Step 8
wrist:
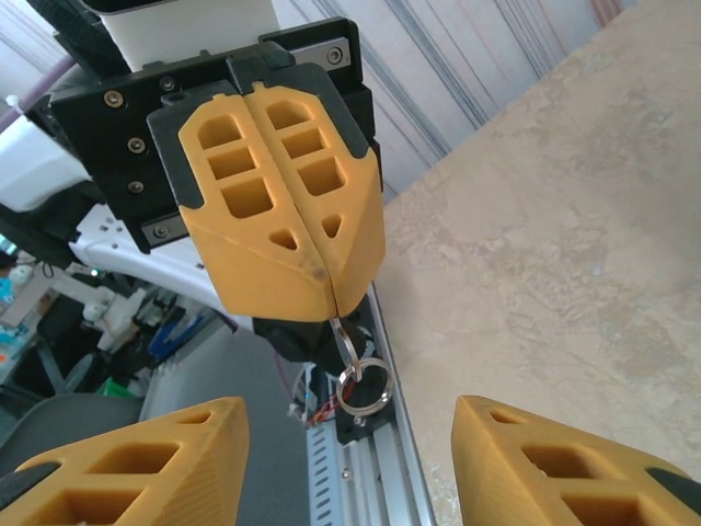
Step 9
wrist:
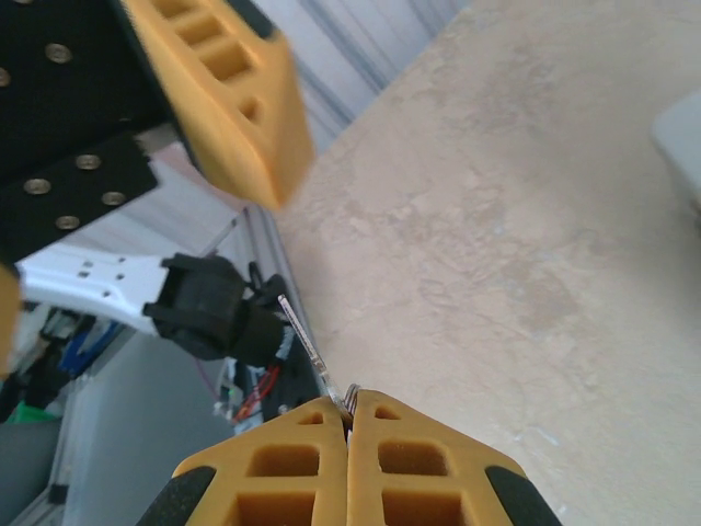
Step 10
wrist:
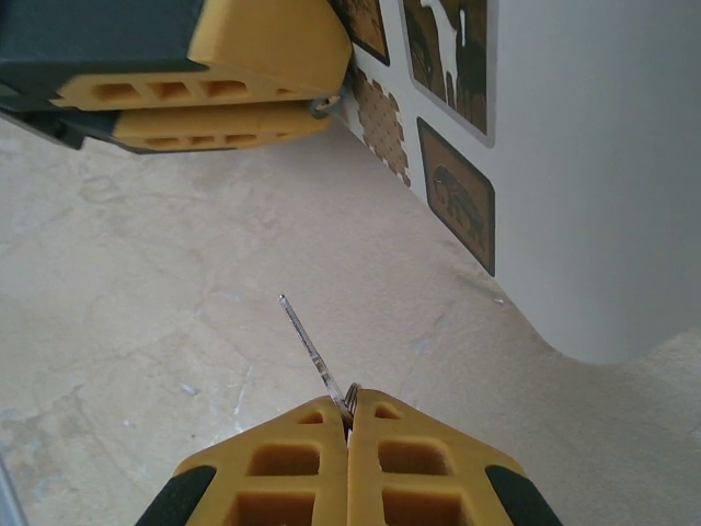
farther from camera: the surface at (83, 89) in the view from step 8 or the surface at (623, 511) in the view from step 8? the surface at (83, 89) in the view from step 8
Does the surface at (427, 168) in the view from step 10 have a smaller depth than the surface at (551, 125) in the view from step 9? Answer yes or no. yes
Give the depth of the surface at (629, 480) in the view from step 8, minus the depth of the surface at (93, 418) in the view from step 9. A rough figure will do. -68 cm
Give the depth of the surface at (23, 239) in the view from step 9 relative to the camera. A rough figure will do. ~13 cm
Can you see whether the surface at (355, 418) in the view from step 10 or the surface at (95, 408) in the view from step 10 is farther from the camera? the surface at (95, 408) in the view from step 10
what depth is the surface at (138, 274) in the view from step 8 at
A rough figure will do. ~43 cm
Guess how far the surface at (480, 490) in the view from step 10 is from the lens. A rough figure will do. ~6 cm
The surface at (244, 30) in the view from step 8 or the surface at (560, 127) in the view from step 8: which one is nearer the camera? the surface at (244, 30) in the view from step 8
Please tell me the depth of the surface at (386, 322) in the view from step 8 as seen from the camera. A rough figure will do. ~52 cm
